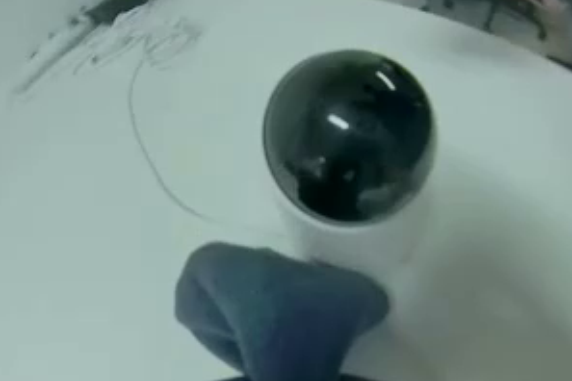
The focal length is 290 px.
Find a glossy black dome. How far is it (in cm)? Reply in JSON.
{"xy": [349, 135], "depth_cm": 8.2}
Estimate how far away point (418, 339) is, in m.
0.146
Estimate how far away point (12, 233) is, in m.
0.270
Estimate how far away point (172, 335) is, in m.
0.179
